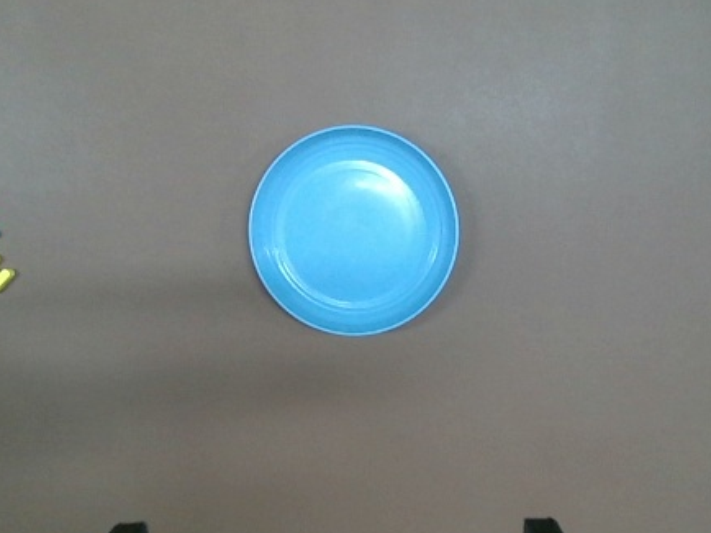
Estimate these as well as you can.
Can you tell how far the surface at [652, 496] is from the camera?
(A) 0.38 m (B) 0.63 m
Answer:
(B)
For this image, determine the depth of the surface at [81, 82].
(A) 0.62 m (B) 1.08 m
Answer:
(A)
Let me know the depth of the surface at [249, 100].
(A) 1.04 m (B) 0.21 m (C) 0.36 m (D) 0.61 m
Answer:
(D)
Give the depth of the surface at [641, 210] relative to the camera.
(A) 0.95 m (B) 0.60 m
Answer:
(B)
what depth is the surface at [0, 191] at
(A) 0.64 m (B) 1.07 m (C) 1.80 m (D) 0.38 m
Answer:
(A)
